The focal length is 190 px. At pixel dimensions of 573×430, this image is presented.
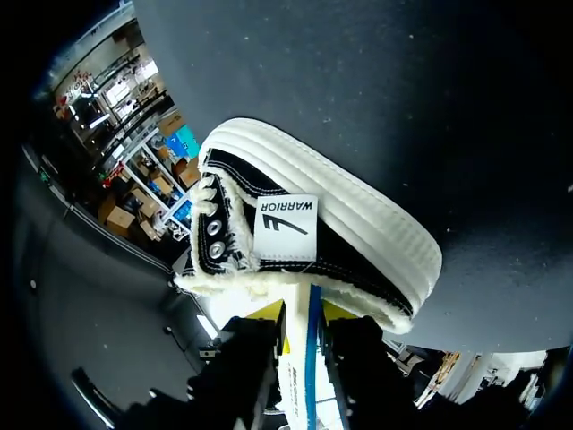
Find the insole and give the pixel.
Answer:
(306, 349)

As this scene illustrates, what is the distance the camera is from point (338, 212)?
0.316ft

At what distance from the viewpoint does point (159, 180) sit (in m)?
2.025

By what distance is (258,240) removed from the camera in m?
0.101

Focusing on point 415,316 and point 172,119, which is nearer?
point 415,316

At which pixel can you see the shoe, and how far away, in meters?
(358,242), 0.090 meters

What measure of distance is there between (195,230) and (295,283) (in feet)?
0.258

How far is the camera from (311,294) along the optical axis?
9.7cm

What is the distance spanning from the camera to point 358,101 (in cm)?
6.4

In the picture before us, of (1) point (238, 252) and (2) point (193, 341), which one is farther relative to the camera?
(2) point (193, 341)

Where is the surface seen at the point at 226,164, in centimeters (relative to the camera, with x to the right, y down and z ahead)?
(-5.6, -5.0, 13.2)

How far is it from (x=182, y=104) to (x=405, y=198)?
1.313ft

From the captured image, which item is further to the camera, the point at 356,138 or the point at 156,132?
the point at 156,132

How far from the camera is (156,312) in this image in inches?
107.42

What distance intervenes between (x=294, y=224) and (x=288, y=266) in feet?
0.072

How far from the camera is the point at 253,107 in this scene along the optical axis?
0.123 metres

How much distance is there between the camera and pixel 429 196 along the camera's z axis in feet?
0.239

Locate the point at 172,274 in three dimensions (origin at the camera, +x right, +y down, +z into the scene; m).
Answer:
(-3.194, 1.163, 3.868)

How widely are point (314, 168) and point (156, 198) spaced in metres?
2.971
